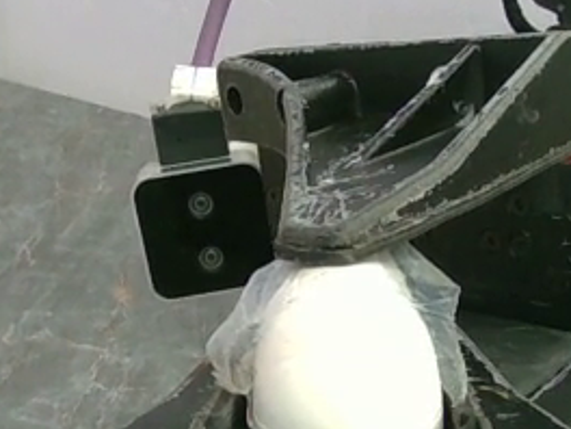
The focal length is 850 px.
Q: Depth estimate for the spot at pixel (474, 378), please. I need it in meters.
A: It's about 0.115 m away.
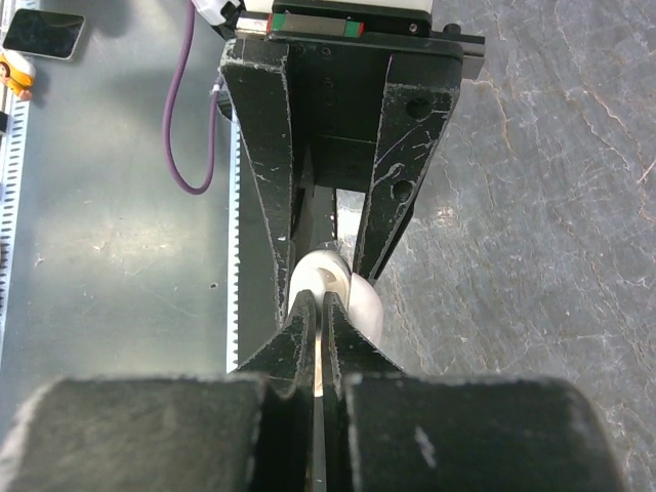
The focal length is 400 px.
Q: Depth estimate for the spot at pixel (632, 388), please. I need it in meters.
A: It's about 0.347 m away.
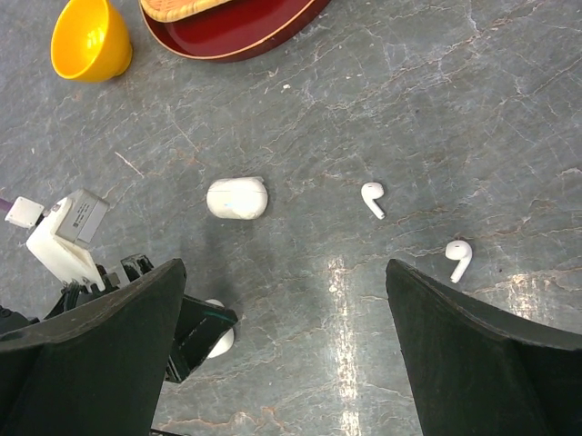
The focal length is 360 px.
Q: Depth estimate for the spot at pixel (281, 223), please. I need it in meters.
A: It's about 0.343 m away.
